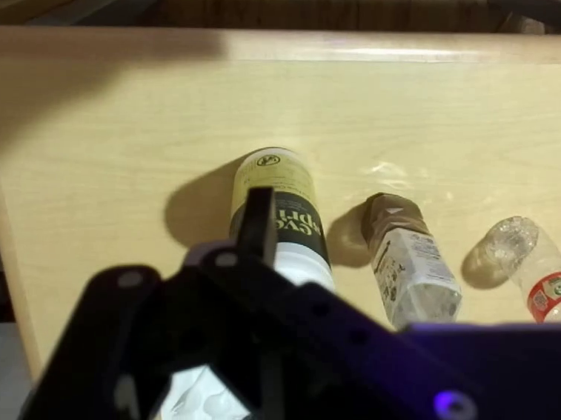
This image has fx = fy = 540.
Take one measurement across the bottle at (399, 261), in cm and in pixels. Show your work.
True span ≈ 6.7 cm
Endpoints: (372, 270), (438, 250)
Span in the image = √((438 − 372)² + (270 − 250)²) = 69 px
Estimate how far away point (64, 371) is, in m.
0.084
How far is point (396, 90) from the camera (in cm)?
57.0
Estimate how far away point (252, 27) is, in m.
1.296
